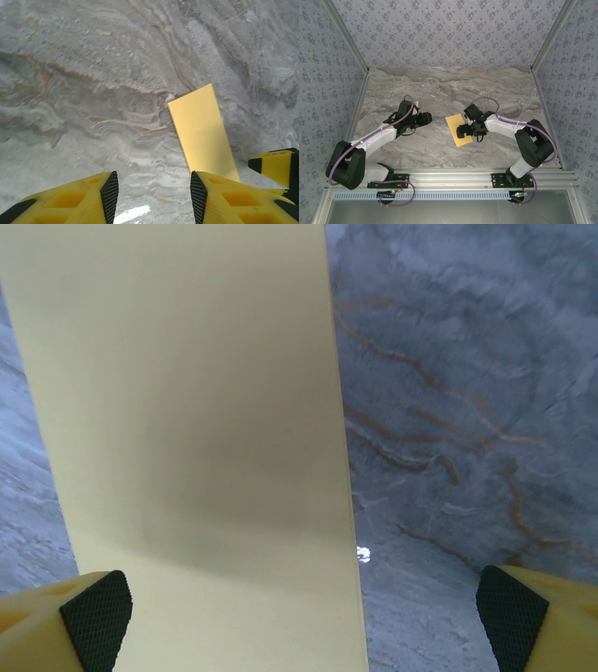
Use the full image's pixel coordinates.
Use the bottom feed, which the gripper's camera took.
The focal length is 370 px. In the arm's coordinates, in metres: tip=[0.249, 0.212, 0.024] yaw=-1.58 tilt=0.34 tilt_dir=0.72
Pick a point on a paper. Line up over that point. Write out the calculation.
Paper: at (196, 438)
Where the gripper would land: (314, 561)
Gap right in the picture ≈ -0.034 m
Gap up in the picture ≈ 0.036 m
Picture right, in the arm's axes = (cos(yaw), sin(yaw)) = (cos(-1.58), sin(-1.58)) = (-0.009, -1.000)
Picture up, in the arm's axes = (-sin(yaw), cos(yaw)) = (1.000, -0.009)
Move = gap right · picture right + gap up · picture up = -0.034 · (-0.009, -1.000) + 0.036 · (1.000, -0.009) = (0.036, 0.034) m
Goal = tip + move = (0.249, 0.212) + (0.036, 0.034) = (0.285, 0.246) m
Length of the move = √(0.036² + 0.034²) = 0.050 m
Lined up before the move (within 0.02 m)? 0.050 ≥ 0.02, so no
